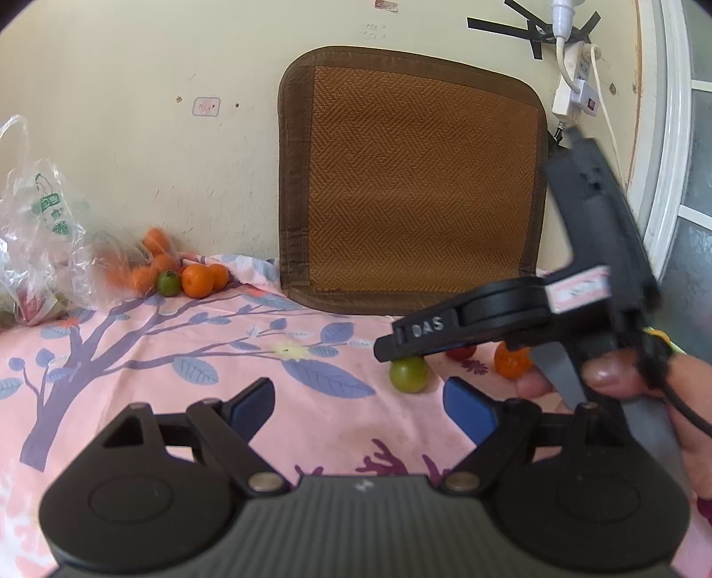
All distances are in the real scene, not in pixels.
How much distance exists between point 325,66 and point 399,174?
0.539ft

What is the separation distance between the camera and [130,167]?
1.019 ft

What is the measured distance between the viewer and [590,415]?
0.254 ft

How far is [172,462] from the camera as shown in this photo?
5.6cm

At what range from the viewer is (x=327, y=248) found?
0.408 meters

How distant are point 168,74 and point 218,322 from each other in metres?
0.310

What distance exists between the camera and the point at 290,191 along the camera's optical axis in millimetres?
369

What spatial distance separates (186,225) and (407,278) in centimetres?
29.5

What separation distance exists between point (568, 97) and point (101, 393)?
61.9 centimetres

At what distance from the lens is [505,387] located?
253 mm

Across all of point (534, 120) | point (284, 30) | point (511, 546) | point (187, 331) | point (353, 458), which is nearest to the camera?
point (511, 546)

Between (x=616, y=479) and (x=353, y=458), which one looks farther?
(x=353, y=458)

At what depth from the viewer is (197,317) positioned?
0.933 feet

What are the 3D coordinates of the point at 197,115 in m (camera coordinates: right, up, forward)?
(-0.197, 0.226, 0.309)

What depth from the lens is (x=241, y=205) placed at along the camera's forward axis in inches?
14.71

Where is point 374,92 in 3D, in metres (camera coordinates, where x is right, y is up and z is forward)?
(0.012, 0.250, 0.329)

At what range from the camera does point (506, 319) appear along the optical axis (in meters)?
0.119

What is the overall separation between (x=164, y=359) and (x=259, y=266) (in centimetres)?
18.5

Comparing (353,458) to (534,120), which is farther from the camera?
(534,120)

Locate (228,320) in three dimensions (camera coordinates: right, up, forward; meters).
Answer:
(-0.125, -0.014, 0.288)

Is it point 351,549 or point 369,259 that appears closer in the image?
point 351,549

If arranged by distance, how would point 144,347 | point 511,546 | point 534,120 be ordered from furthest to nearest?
point 534,120
point 144,347
point 511,546

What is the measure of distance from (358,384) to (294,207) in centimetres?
24.2
